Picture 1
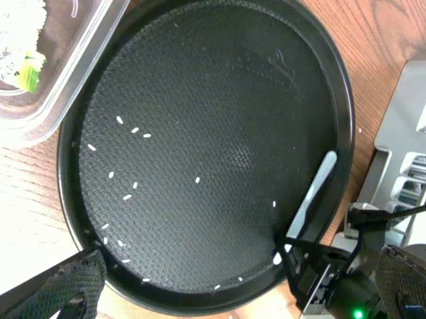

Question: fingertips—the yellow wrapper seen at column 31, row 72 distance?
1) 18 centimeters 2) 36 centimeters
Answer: 1

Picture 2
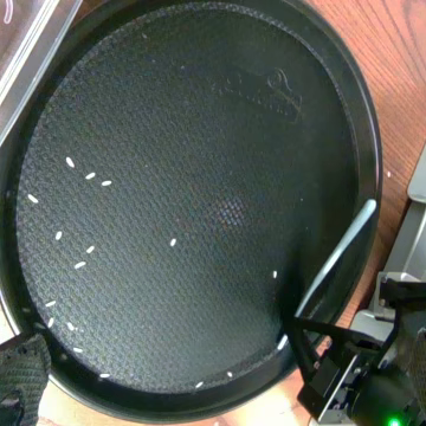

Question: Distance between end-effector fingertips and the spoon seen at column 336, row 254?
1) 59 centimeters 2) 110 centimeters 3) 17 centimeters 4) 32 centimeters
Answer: 4

